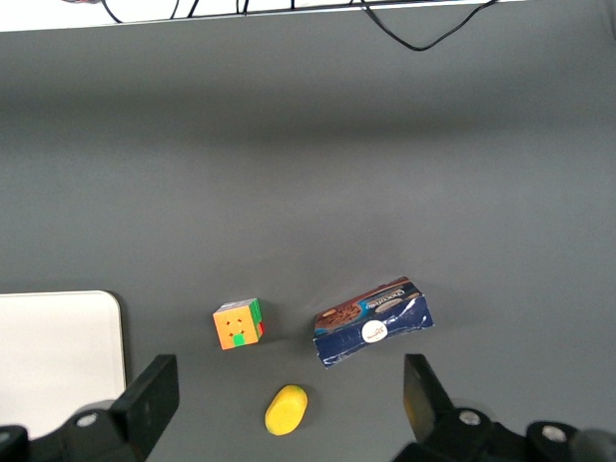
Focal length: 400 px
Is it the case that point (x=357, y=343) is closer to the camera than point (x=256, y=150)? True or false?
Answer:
true
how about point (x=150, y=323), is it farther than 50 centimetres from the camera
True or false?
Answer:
true
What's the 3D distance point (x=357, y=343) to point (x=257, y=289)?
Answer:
19.7 centimetres
